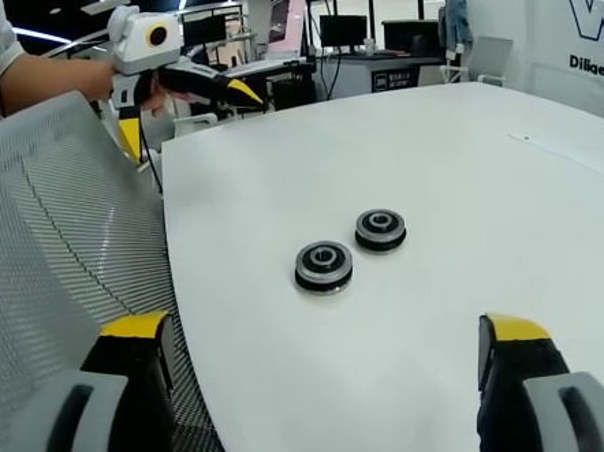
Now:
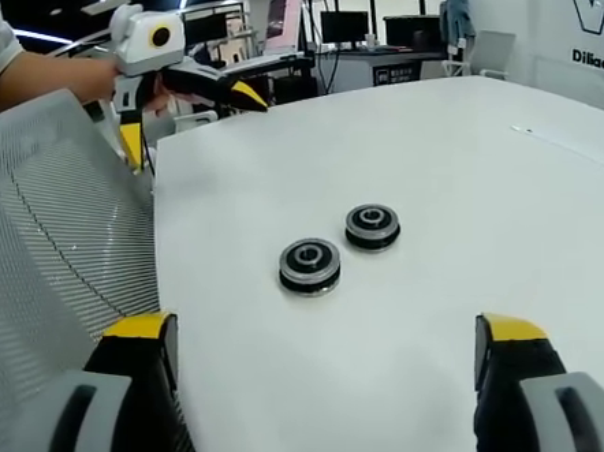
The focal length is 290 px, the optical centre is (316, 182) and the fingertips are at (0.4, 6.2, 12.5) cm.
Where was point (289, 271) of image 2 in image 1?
[304, 270]
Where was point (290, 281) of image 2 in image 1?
[305, 281]
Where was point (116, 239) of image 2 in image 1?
[127, 238]
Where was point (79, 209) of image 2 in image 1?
[90, 208]
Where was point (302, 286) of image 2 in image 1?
[317, 285]
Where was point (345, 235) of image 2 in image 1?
[354, 238]
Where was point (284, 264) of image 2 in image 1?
[301, 264]
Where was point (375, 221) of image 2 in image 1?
[383, 225]
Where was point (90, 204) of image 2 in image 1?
[101, 203]
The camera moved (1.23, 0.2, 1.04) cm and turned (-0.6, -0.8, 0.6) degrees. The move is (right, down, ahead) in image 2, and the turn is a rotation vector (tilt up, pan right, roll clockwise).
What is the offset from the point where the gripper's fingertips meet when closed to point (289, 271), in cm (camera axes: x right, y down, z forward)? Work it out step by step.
Same point in image 1: (304, 270)
Lens distortion: small
With the camera's turn undone = (304, 270) rotated by (0.6, 0.8, -0.6) degrees = (309, 267)
Shift in x = 309 − 289 = 20 px
Pixels from centre = 309 − 316 = -7 px
Depth = (focal length × move right − pixels from centre × move ahead) ÷ shift = (290 × 1.23 − (-7) × 1.04) ÷ 20 = (356.7 − (-7.28)) ÷ 20 = 363.98 ÷ 20 = 18.2 cm
Right of the camera ≈ -1.8 cm
Down from the camera ≈ 5.8 cm
From the fingertips = (right, down, depth) − fingertips = (-1.8, 5.8, 18.2) − (0.4, 6.2, 12.5) = (-2.2, -0.4, 5.7) cm
Between the fingers? no
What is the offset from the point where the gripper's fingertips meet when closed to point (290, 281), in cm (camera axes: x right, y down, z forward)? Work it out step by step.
Same point in image 1: (305, 281)
Lens distortion: small
With the camera's turn undone = (305, 281) rotated by (0.6, 0.8, -0.6) degrees = (310, 278)
Shift in x = 310 − 290 = 20 px
Pixels from centre = 310 − 316 = -6 px
Depth = (focal length × move right − pixels from centre × move ahead) ÷ shift = (290 × 1.23 − (-6) × 1.04) ÷ 20 = (356.7 − (-6.24)) ÷ 20 = 362.94 ÷ 20 = 18.1 cm
Right of the camera ≈ -1.7 cm
Down from the camera ≈ 6.5 cm
From the fingertips = (right, down, depth) − fingertips = (-1.7, 6.5, 18.1) − (0.4, 6.2, 12.5) = (-2.1, 0.3, 5.6) cm
Between the fingers? no
